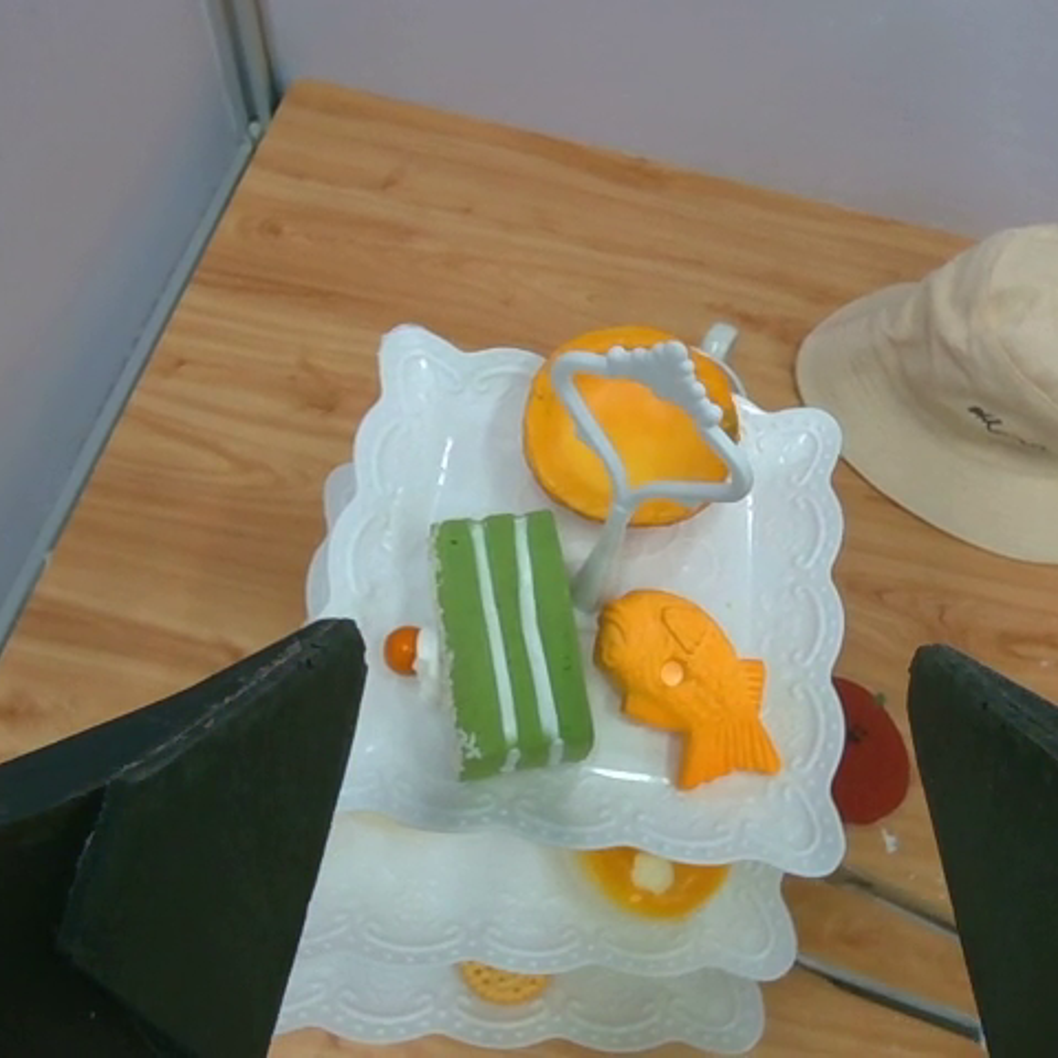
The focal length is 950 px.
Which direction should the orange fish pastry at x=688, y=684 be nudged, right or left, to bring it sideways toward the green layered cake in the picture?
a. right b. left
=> b
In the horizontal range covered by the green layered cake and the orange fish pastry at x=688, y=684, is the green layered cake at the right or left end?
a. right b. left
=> b
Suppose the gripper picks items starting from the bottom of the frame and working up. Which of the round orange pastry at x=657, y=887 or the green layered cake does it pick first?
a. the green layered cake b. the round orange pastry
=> b
